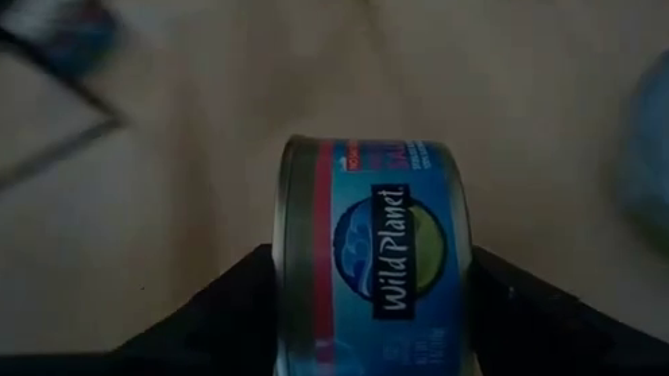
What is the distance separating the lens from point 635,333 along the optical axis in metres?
0.064

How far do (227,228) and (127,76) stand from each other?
0.177 metres

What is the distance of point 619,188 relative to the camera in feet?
0.553

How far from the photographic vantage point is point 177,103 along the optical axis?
29.4 cm

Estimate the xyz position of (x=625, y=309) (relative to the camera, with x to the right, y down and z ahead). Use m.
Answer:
(0.102, 0.043, 0.150)

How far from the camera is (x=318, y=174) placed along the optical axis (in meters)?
0.110

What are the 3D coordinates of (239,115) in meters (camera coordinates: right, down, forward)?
(-0.058, -0.044, 0.266)

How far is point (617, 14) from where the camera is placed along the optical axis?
204 mm

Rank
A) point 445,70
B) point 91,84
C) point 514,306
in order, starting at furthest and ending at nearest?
point 91,84 > point 445,70 > point 514,306

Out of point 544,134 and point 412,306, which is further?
point 544,134

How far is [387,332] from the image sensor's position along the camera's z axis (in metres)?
0.099

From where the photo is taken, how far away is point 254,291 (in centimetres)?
7.7

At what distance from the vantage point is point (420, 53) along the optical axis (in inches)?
9.34

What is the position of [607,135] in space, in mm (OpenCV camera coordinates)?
(114, -22, 180)

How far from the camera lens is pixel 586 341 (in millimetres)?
61

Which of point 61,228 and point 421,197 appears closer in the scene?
point 421,197

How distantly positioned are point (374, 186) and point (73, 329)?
0.694 feet

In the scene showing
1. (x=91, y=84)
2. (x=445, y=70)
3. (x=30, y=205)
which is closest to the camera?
(x=445, y=70)

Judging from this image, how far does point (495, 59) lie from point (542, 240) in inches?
3.83

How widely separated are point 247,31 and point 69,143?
153mm

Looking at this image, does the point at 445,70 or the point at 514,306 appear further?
the point at 445,70

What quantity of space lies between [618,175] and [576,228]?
0.028 metres

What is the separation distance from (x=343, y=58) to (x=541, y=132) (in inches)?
4.71
